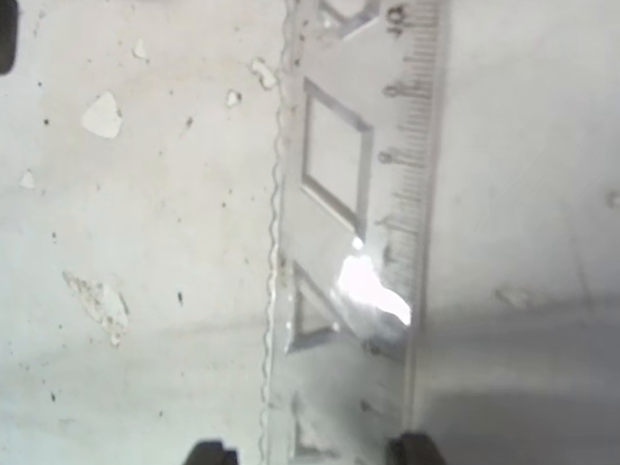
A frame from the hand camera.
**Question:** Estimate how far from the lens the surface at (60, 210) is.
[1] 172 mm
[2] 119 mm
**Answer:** 1

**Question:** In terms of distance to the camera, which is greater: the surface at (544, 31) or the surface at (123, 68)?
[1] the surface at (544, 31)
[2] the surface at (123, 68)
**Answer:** 2

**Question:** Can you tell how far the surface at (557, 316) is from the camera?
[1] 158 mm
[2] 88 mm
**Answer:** 2

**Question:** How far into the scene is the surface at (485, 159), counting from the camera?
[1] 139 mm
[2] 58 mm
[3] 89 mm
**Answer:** 3

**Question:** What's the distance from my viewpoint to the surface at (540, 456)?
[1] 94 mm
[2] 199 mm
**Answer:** 1

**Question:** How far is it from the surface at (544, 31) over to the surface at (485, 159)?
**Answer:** 19 mm.

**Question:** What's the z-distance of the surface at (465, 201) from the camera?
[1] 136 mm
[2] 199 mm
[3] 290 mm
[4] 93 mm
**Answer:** 4

